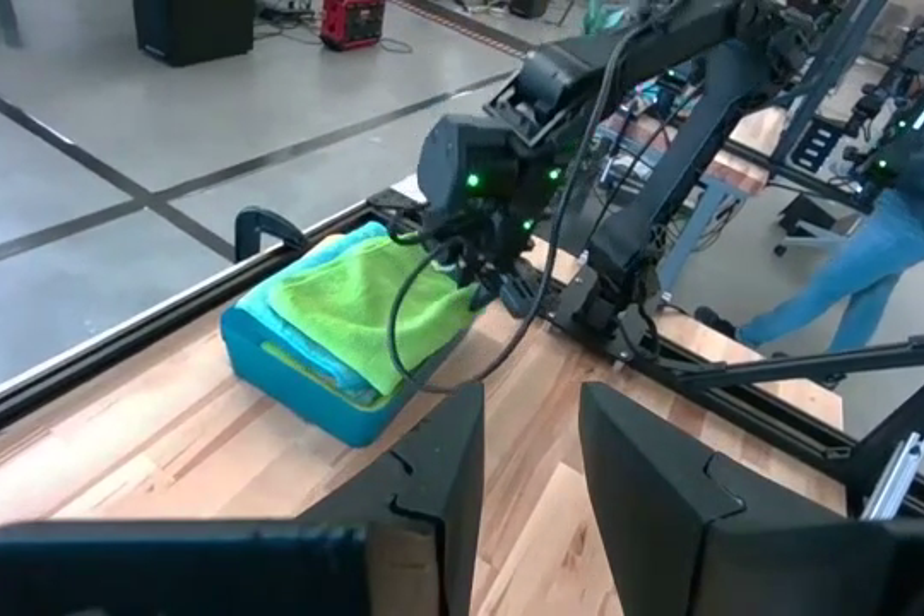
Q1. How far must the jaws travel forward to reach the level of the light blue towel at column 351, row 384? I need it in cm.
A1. about 35.6 centimeters

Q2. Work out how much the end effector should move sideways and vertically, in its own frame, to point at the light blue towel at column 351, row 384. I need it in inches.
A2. left: 5.4 inches; down: 7.0 inches

